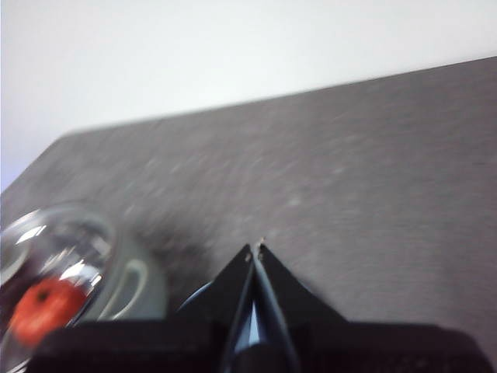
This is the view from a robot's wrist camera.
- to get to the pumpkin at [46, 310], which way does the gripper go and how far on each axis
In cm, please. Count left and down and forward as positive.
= [23, 19, 19]
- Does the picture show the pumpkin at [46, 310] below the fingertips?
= yes
